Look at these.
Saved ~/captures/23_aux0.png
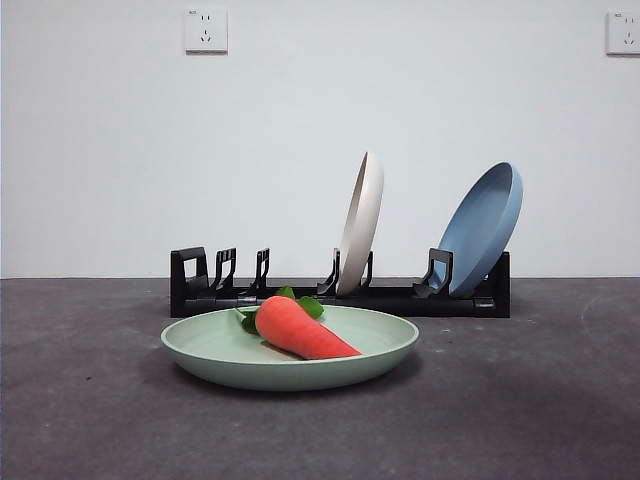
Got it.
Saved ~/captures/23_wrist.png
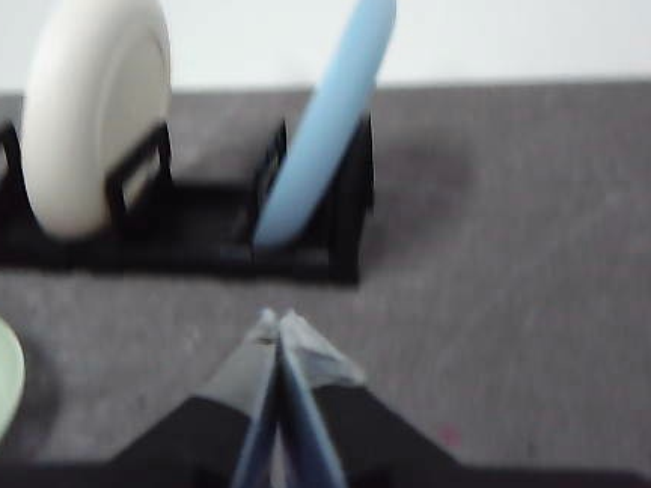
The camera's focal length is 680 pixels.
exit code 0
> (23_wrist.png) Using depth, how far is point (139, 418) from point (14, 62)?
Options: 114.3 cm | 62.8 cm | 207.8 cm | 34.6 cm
62.8 cm
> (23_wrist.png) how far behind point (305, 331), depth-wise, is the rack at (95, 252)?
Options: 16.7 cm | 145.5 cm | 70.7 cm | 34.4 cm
34.4 cm
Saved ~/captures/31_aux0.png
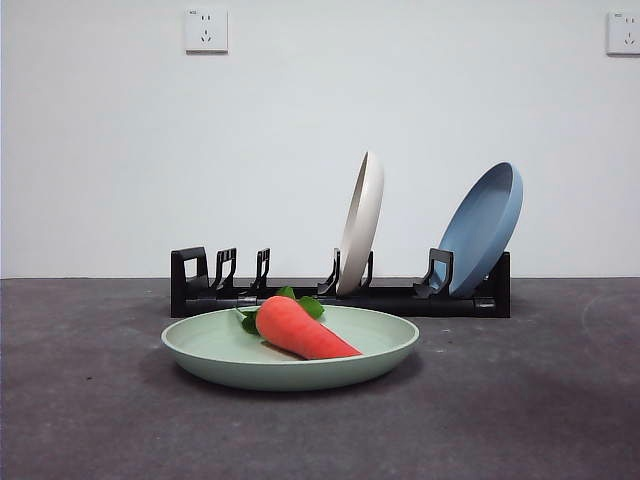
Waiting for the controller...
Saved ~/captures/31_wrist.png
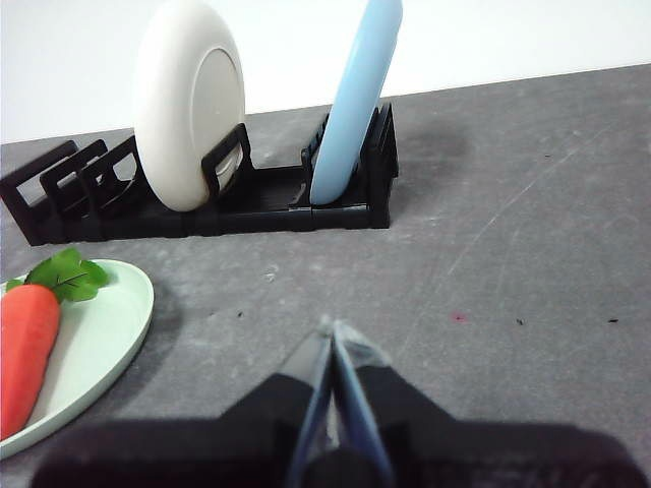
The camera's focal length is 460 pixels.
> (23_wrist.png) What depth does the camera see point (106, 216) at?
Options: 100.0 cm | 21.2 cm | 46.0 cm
46.0 cm
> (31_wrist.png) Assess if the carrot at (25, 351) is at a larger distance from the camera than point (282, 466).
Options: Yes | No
Yes
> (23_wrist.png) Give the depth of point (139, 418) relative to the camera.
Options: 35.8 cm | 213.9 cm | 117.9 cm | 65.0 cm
35.8 cm
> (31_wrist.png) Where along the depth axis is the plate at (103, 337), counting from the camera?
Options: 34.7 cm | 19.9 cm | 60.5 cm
34.7 cm
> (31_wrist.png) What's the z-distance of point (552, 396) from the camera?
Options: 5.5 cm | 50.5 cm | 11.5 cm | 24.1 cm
24.1 cm
